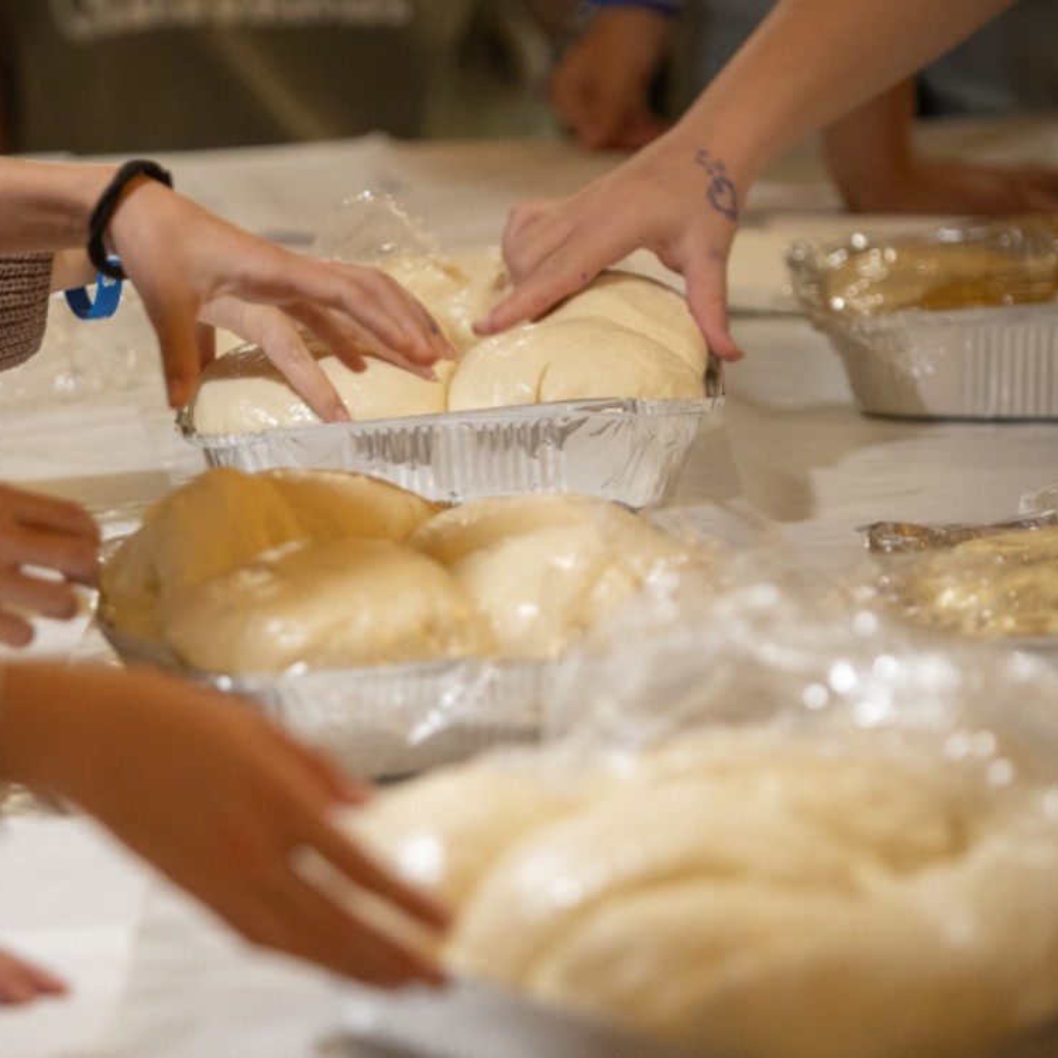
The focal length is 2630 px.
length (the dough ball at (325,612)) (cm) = 11
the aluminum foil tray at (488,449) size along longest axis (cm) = 22
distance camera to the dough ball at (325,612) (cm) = 94
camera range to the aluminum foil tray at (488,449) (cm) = 118
